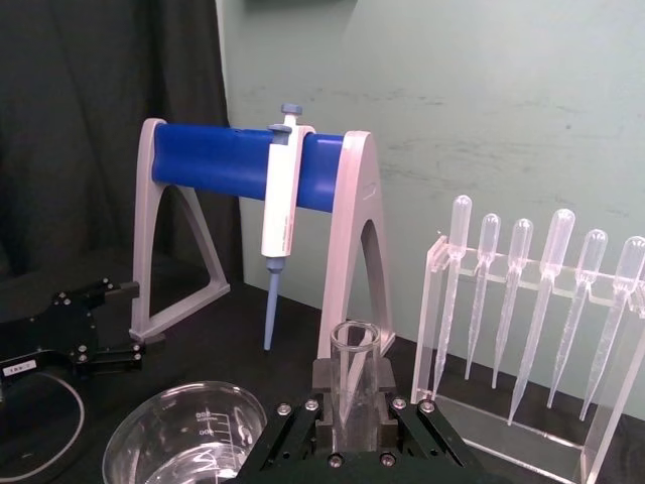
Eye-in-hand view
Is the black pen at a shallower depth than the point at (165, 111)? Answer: No black pen in this image.
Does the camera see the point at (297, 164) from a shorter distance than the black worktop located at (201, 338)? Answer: Yes.
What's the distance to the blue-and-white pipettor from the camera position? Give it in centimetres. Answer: 36.0
